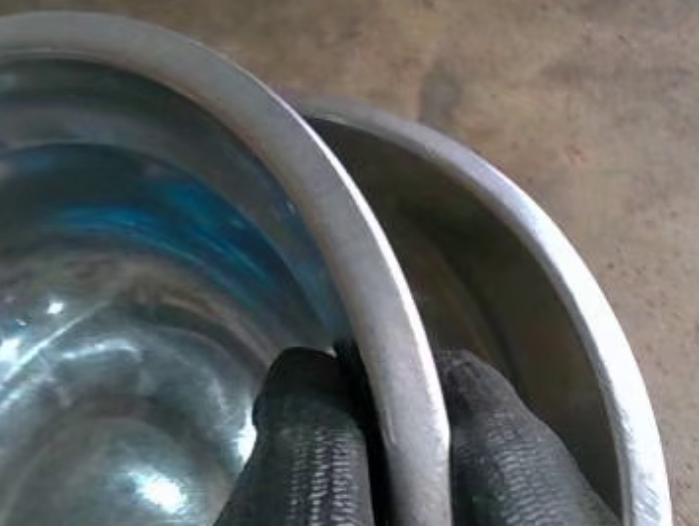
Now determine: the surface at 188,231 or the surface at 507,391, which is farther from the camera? the surface at 188,231
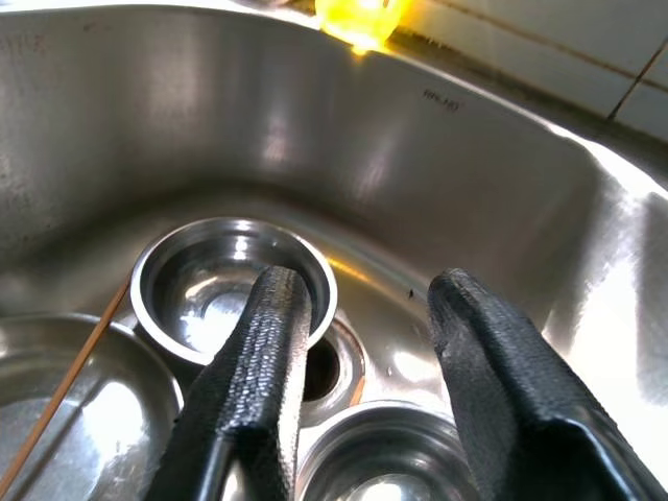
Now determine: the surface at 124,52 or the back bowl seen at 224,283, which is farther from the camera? the back bowl seen at 224,283
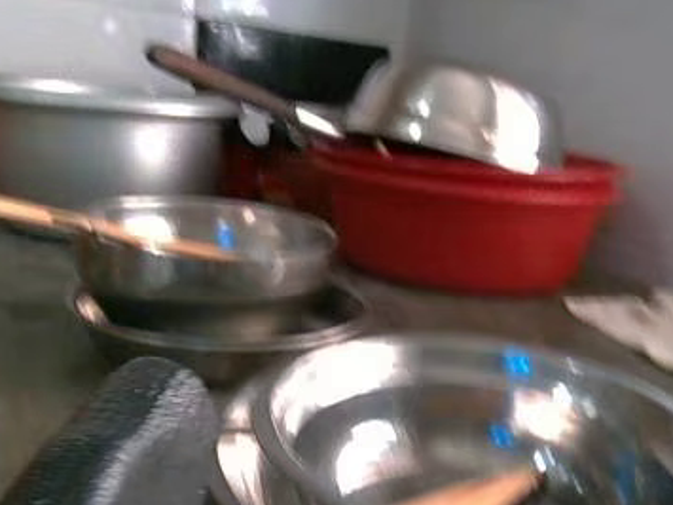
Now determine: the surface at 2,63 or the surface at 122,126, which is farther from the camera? the surface at 2,63
